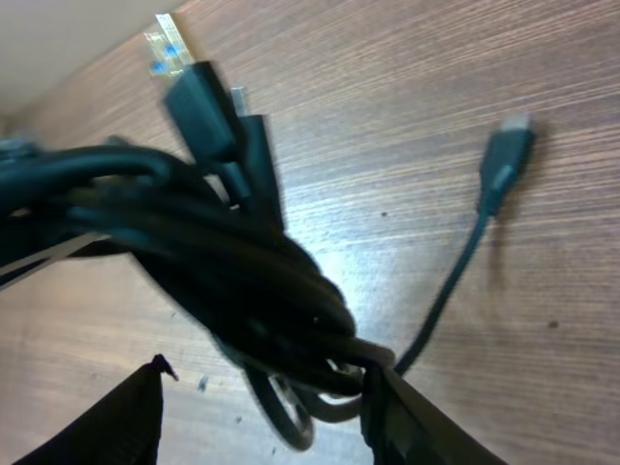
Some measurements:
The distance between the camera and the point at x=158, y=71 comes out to 43.6 centimetres.
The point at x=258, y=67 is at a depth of 34.7 centimetres.
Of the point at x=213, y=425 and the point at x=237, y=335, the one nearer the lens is the point at x=237, y=335.
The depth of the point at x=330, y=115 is 29.3 centimetres.
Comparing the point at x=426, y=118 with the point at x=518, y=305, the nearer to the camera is the point at x=518, y=305.
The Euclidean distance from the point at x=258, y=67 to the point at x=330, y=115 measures 9.7 centimetres.
